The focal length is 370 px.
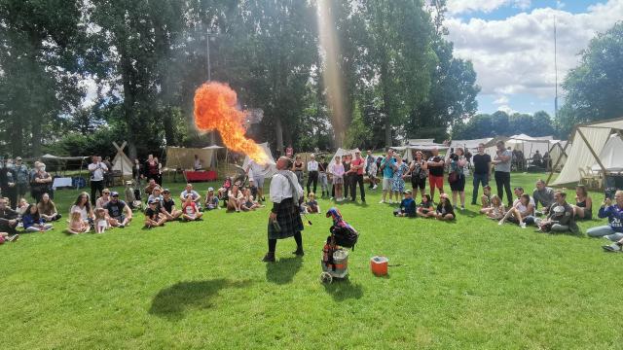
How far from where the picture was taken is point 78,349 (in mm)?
4293

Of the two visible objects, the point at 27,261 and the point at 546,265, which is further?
the point at 27,261

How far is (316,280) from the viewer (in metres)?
6.07

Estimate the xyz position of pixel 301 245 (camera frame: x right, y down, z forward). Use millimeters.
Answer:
(-206, 1419, 7422)

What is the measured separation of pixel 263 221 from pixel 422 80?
27932 millimetres

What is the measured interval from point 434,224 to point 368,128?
51816 millimetres

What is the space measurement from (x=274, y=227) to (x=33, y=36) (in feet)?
92.1

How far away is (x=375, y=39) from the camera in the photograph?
33125 millimetres

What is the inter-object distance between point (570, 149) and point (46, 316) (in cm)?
1889

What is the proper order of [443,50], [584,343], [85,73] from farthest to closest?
1. [443,50]
2. [85,73]
3. [584,343]

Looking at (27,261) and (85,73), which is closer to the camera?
(27,261)

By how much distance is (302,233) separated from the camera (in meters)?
9.38

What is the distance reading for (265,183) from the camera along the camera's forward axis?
2369 centimetres

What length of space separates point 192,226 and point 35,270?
13.8 feet

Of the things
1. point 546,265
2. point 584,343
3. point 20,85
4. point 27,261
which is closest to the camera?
point 584,343

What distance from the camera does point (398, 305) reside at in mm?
5121

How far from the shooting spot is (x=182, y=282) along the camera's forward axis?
6246 millimetres

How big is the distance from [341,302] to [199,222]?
7.49m

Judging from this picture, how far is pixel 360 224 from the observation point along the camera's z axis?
1045 centimetres

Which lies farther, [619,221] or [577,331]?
[619,221]

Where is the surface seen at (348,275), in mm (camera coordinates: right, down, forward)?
(612, 1690, 6191)

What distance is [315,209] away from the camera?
1282 cm

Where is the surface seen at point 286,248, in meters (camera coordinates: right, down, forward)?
(-0.54, 1.59, 8.01)
